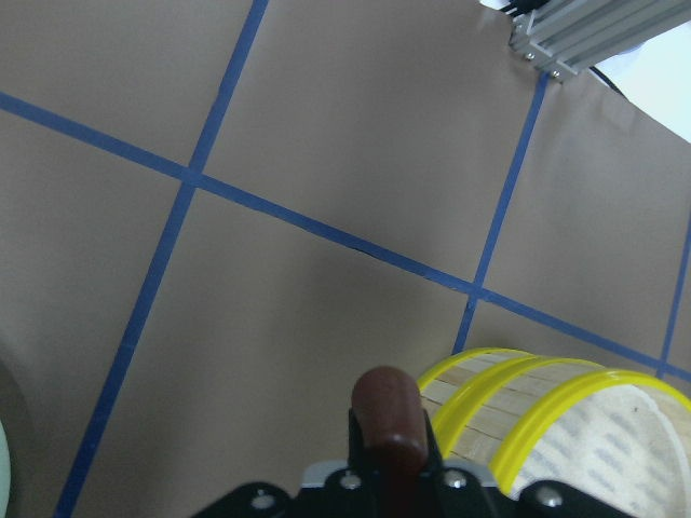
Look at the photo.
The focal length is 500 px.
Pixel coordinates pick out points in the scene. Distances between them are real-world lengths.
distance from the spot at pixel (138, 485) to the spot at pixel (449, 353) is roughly 24.7 centimetres
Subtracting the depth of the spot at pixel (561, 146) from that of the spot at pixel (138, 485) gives -14.3 centimetres.
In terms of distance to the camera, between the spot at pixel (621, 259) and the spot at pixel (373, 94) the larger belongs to the spot at pixel (621, 259).
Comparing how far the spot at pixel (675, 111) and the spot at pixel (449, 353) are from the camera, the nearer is the spot at pixel (449, 353).
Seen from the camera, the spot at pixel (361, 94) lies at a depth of 38.8 centimetres.
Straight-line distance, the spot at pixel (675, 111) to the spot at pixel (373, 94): 45.4 centimetres.
